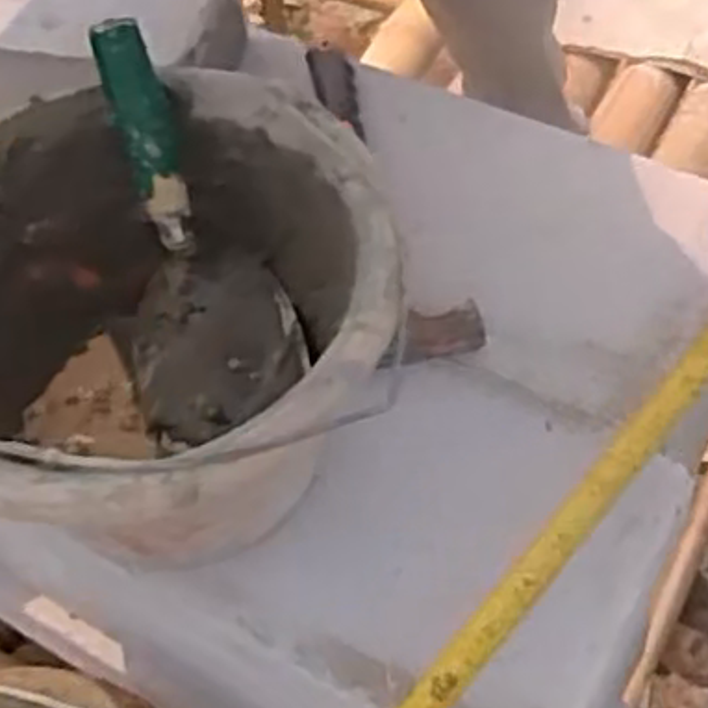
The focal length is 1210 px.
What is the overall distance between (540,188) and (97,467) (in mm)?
381

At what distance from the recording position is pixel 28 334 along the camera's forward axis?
2.181 ft

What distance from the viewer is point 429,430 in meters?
0.661

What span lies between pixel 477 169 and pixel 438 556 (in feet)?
0.856

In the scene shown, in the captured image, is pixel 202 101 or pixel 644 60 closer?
pixel 202 101

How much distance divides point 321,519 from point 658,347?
0.221 metres

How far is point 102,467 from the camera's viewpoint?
0.483m

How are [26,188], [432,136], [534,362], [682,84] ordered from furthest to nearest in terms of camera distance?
1. [682,84]
2. [432,136]
3. [534,362]
4. [26,188]

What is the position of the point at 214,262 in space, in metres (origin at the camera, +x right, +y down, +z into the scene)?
(-0.075, -0.050, 0.645)

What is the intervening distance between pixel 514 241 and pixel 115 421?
258 millimetres

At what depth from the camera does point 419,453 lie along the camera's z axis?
25.73 inches

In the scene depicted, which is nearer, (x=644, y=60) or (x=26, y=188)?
(x=26, y=188)

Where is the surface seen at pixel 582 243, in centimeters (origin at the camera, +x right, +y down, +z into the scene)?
(14.0, -6.8, 73.3)

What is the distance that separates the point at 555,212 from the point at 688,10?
2.189ft

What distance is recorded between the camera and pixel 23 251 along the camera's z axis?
66.0 cm

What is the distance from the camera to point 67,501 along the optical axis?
0.479 m

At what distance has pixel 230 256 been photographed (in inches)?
25.42

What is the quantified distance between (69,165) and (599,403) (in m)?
0.316

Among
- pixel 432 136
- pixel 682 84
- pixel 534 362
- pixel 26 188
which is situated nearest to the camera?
pixel 26 188

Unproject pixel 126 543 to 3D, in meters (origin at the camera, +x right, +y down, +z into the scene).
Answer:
(-0.111, 0.091, 0.598)

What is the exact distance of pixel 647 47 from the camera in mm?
1272

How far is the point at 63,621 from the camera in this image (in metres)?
0.789

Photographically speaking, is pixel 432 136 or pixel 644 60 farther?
pixel 644 60
